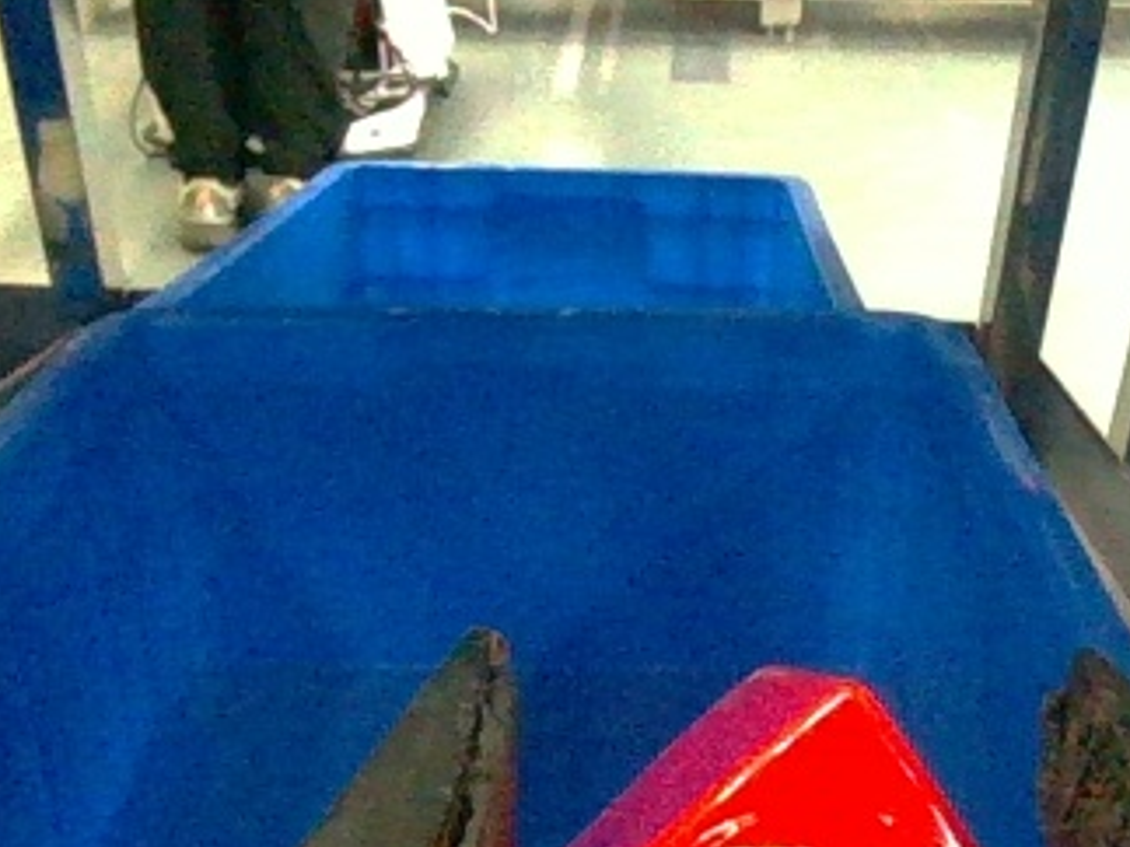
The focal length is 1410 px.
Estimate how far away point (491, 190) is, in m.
1.015
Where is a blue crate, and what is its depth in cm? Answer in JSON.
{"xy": [376, 232], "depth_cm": 100.5}
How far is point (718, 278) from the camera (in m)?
1.026
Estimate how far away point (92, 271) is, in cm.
98.7
